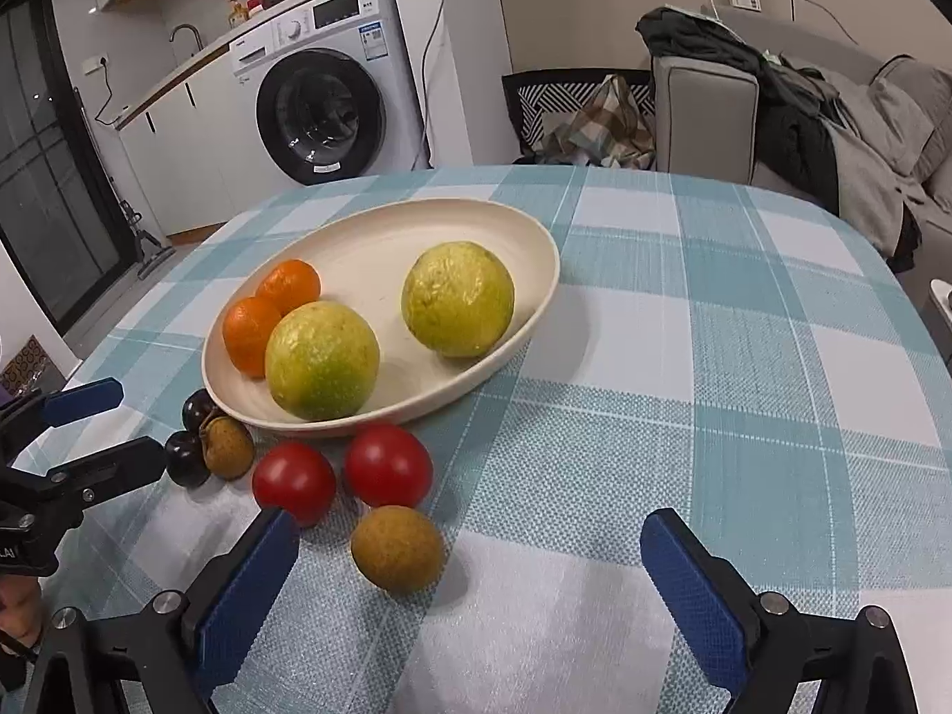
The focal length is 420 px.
Given a 90 millimeters finger opening, is the yellow-green fruit at (458, 292) narrow enough?
Yes
With the teal-and-white checked cloth at (726, 360) as the reference, is the red tomato at (388, 469) to its left or right in the image?
left
For the teal-and-white checked cloth at (726, 360) to end up at the yellow-green fruit at (458, 292), does it shift right or left?
left
With respect to the camera, is the cream plate at (362, 254) moved farther or closer when it's brought to the red tomato at (388, 469)?
closer
